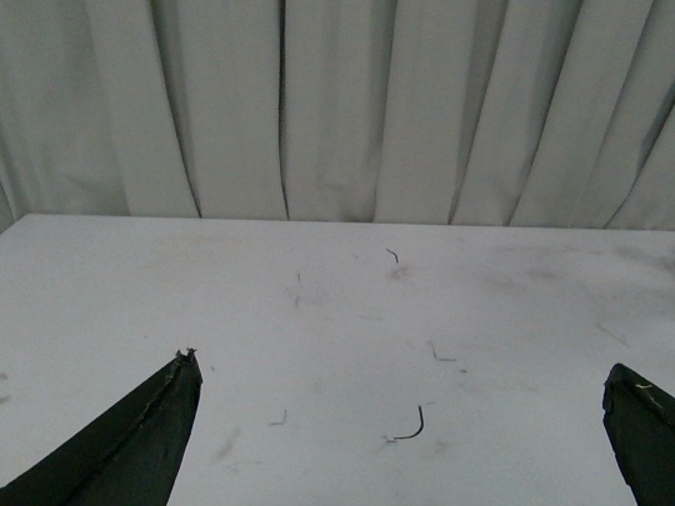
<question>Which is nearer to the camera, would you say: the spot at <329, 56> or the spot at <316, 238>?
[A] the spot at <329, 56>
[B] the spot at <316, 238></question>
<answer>A</answer>
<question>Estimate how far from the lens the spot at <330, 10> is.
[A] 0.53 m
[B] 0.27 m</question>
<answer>A</answer>
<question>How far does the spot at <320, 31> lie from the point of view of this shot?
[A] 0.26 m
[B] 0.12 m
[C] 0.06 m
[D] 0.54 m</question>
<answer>D</answer>
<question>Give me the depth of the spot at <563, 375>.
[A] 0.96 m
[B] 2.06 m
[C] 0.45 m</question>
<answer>C</answer>
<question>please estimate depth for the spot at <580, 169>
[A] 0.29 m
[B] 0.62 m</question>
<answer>B</answer>
